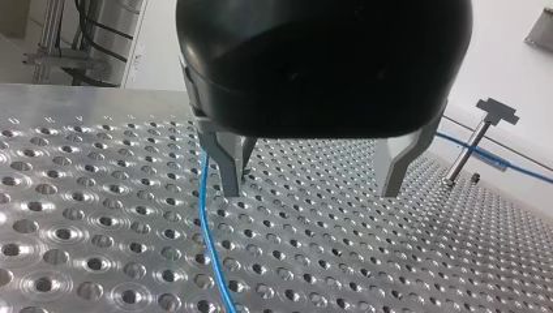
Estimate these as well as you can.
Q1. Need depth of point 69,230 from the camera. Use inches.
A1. 6.4 inches

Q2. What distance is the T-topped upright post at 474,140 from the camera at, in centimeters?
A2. 48.7 centimeters

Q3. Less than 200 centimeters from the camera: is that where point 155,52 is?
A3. Yes

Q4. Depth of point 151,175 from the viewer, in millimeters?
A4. 227 millimeters

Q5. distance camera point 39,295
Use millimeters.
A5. 131 millimeters

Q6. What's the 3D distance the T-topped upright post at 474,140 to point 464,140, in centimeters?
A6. 62.2 centimeters

